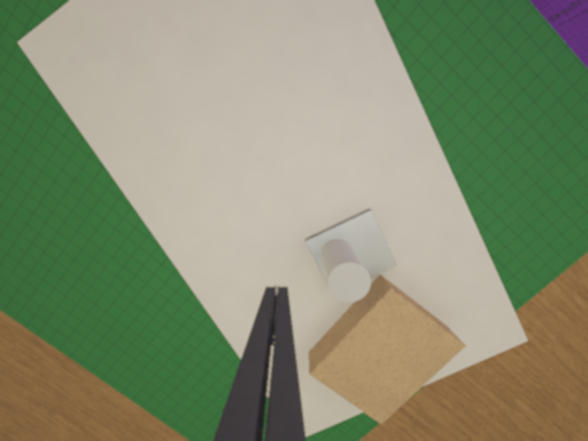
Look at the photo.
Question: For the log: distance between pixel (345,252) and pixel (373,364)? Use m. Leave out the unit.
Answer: 0.140

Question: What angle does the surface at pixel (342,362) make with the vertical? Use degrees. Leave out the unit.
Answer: 90

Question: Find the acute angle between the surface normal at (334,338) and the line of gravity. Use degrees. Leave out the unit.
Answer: 89

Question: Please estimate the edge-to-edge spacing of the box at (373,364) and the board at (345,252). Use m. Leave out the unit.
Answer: 0.006

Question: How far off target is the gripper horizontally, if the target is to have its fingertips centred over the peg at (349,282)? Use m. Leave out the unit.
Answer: 0.056

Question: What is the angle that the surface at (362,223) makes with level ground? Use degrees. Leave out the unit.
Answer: 1

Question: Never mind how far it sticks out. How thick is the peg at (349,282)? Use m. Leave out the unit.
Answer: 0.035

